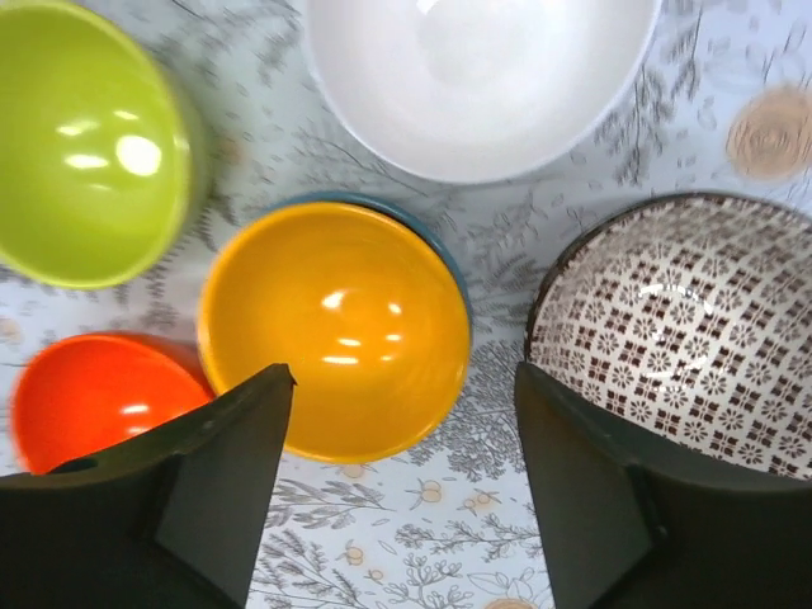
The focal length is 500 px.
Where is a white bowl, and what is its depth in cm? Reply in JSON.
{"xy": [482, 70], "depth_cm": 22.2}
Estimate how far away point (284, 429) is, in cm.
14.4
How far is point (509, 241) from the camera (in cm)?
24.3
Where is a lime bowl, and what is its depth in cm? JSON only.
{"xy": [83, 157], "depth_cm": 22.7}
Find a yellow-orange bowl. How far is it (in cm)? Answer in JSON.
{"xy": [333, 327], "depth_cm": 23.4}
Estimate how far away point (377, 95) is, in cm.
20.1
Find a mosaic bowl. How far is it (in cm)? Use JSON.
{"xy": [679, 344], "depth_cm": 22.2}
